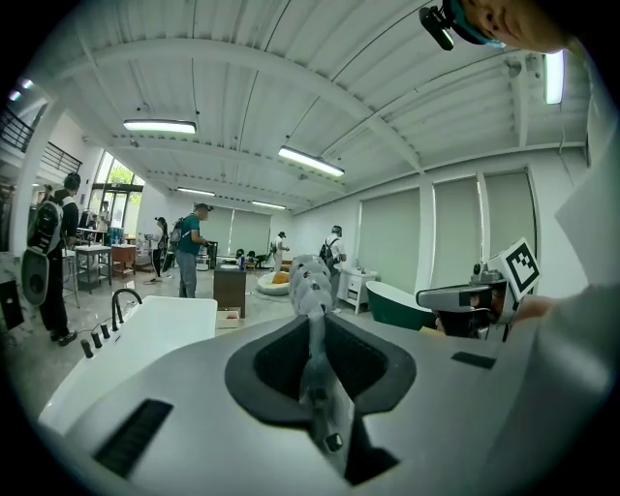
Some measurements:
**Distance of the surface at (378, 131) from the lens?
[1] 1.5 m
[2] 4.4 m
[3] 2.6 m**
[1]

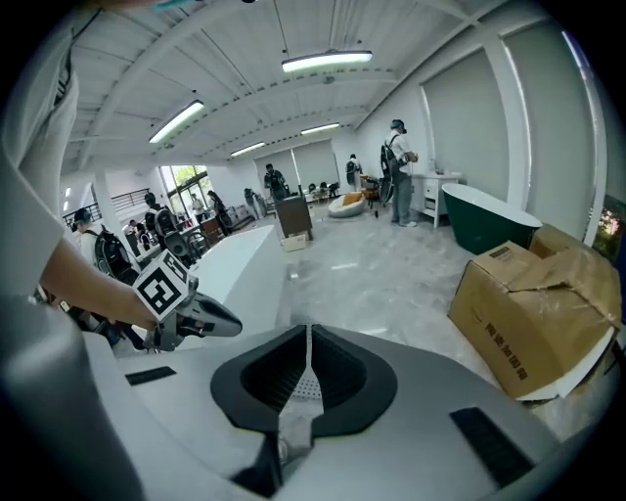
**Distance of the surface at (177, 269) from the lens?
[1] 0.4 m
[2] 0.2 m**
[2]

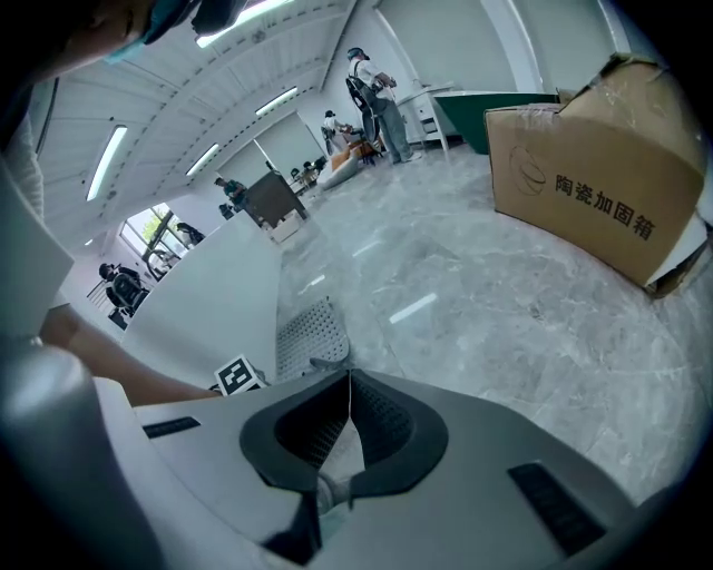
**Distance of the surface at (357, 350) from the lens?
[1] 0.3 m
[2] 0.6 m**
[2]

